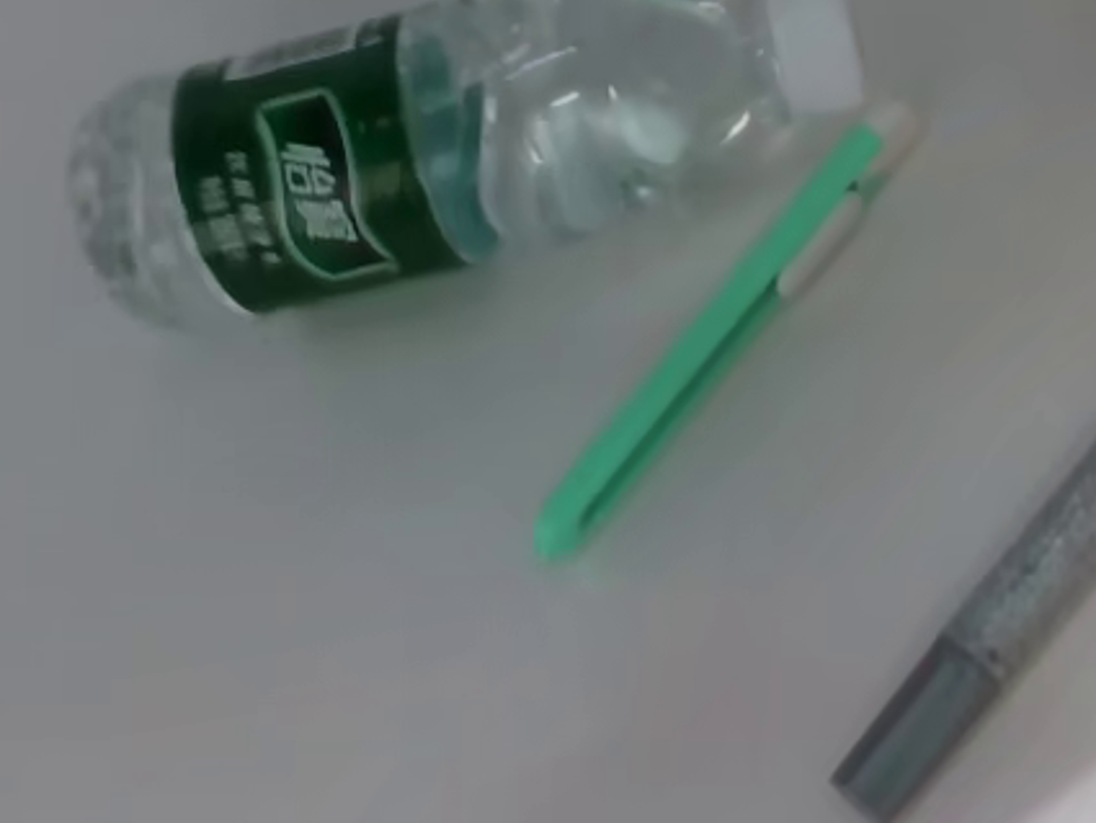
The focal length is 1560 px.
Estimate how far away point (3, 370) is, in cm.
39.7
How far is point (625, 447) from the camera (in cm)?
32.5
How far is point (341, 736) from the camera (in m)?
0.319
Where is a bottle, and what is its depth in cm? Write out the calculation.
Location: (455, 132)
Edges: (434, 6), (497, 254)
Apparent size = sqrt((497 - 434)^2 + (254 - 6)^2) = 256 px
Actual size: about 5.7 cm
Distance from the camera = focal length * actual size / apparent size = 1560 * 5.7 / 256 = 34.7 cm
